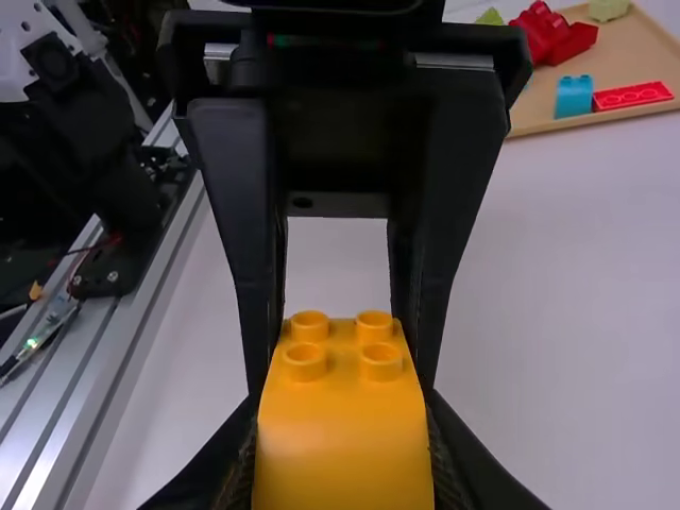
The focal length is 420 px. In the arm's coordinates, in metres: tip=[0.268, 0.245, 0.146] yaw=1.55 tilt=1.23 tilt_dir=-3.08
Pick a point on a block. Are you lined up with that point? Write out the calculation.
Block: at (342, 452)
Going straight down, the gripper lands at: (344, 412)
Offset right in the picture ≈ 0.003 m
Offset up in the picture ≈ -0.014 m
Picture right, in the arm's axes = (cos(yaw), sin(yaw)) = (cos(1.55), sin(1.55)) = (0.021, 1.000)
Picture up, in the arm's axes = (-sin(yaw), cos(yaw)) = (-1.000, 0.021)
Move = offset right × picture right + offset up × picture up = 0.003 × (0.021, 1.000) + (-0.014) × (-1.000, 0.021) = (0.014, 0.003) m
Target = tip + move = (0.268, 0.245) + (0.014, 0.003) = (0.282, 0.248) m
Length of the move = √(0.014² + 0.003²) = 0.014 m
Lined up (within 0.02 m)? 0.014 < 0.02, so yes
